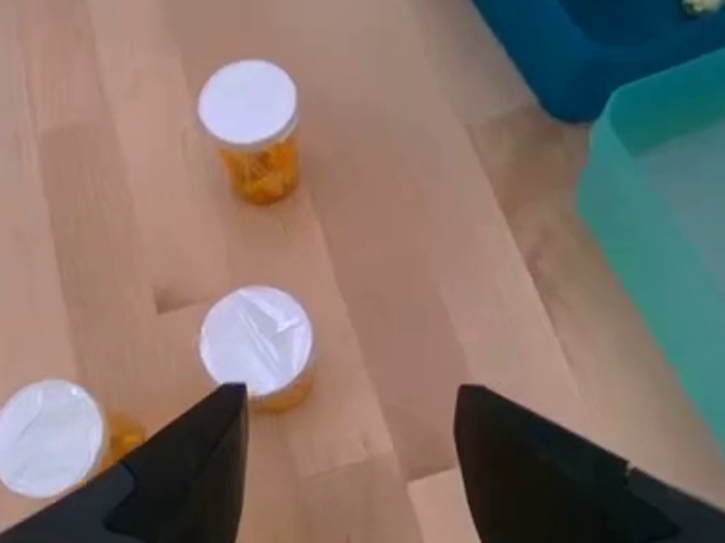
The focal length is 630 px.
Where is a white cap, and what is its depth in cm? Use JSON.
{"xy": [46, 436], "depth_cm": 24.0}
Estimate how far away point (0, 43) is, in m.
0.388
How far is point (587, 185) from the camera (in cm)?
30.5
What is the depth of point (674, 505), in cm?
6.6
